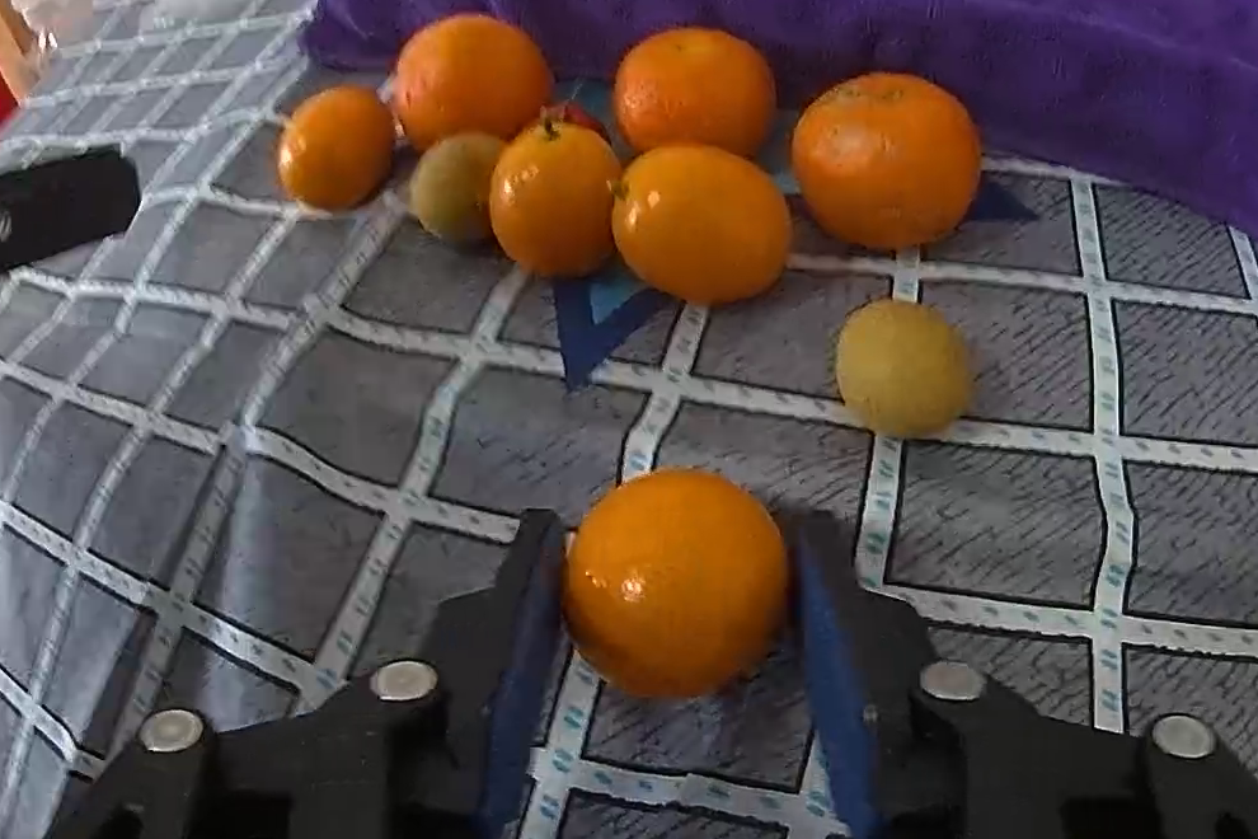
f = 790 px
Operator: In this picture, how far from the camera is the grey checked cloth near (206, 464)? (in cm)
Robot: 14.6 centimetres
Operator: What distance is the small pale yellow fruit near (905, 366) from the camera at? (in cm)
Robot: 12.9 centimetres
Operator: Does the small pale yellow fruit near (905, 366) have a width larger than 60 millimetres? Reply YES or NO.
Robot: NO
